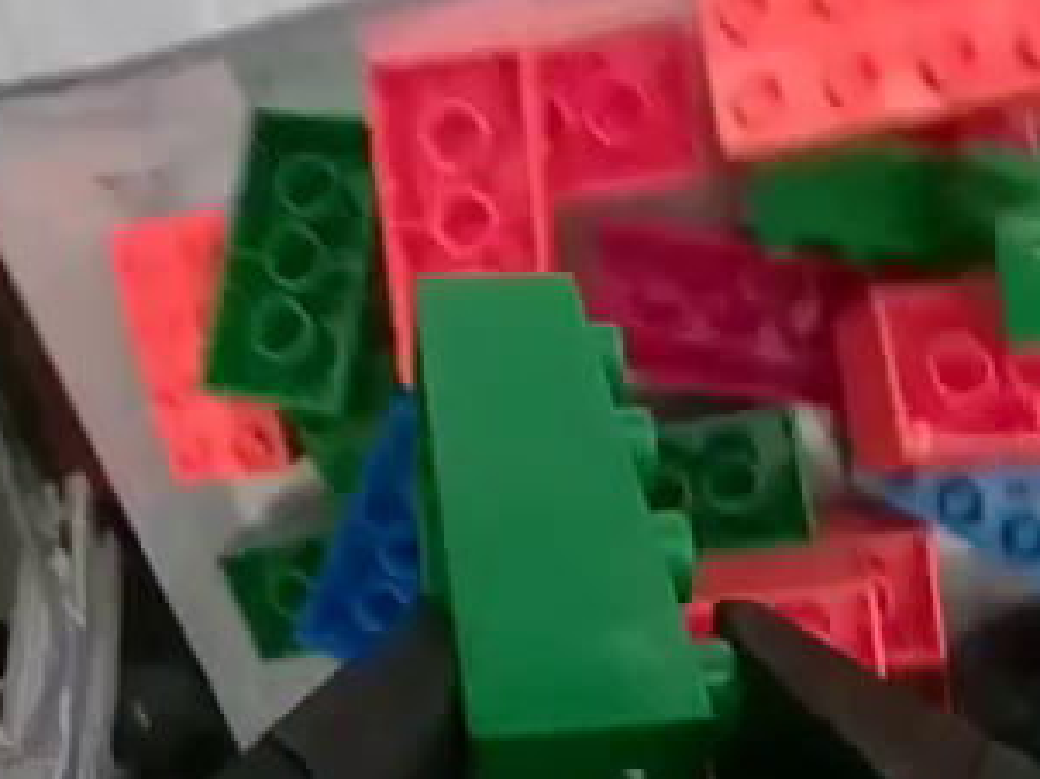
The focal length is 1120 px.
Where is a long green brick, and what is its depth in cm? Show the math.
Location: (552, 577)
Opposite edges: (448, 611), (681, 587)
Span in pixels = sqrt((681 - 448)^2 + (611 - 587)^2) = 234 px
Actual span ≈ 2.0 cm
Depth = focal length * actual span / span in pixels = 1120 * 2.0 / 234 = 9.6 cm
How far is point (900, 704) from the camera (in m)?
0.079
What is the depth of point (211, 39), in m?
0.272
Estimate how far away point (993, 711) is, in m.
0.254
